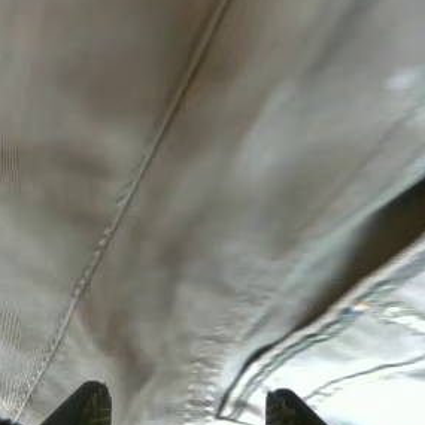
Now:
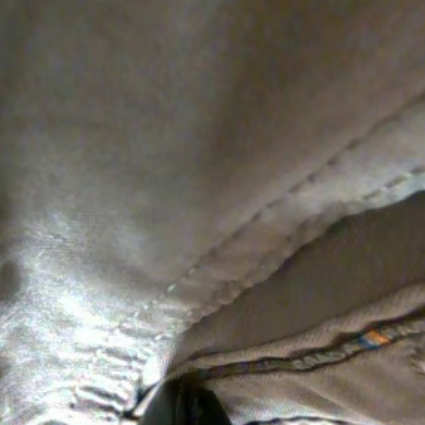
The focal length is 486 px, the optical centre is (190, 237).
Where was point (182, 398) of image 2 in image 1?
on the gripper
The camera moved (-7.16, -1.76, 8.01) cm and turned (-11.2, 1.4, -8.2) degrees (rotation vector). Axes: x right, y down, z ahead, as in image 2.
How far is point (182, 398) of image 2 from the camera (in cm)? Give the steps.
Same point in image 1: it moves with the camera, so can't triangulate
Depth by eye ≈ 9.2 cm
